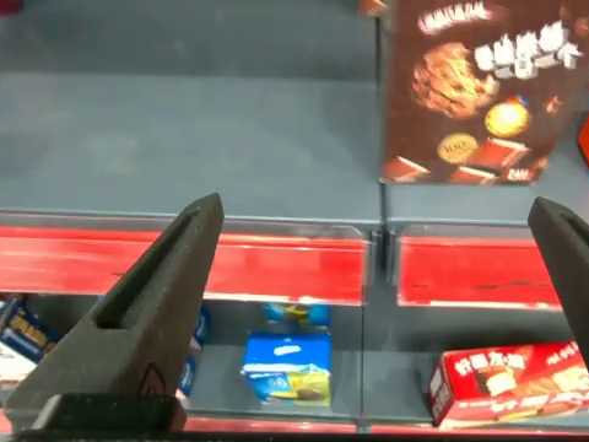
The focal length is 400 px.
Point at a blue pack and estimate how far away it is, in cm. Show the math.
Location: (287, 357)
Opposite edges: (243, 368), (330, 369)
Apparent span = √((330 − 243)² + (369 − 368)²) = 87 px
Real span ≈ 9.8 cm
Distance from the camera = focal length × real span / apparent span = 400 × 9.8 / 87 = 45.1 cm
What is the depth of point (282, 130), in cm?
26.5
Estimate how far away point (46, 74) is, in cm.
30.9
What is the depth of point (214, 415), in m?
0.536
